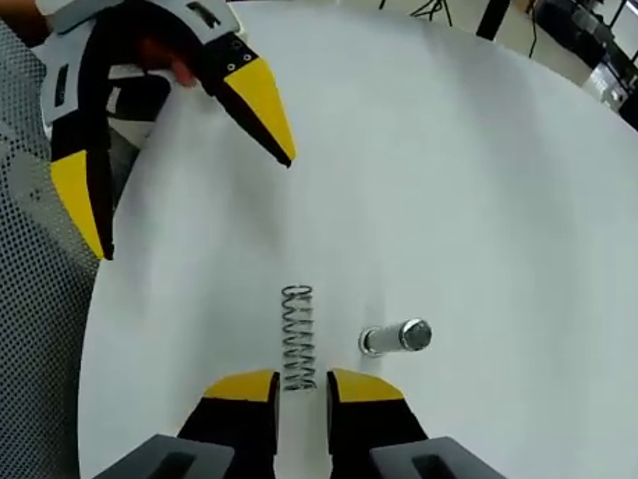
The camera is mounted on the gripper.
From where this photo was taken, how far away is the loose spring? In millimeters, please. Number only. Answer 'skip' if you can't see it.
143
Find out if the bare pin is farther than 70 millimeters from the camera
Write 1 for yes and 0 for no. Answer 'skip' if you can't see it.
1
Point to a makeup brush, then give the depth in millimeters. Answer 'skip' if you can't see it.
skip
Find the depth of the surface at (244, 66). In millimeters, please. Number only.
108
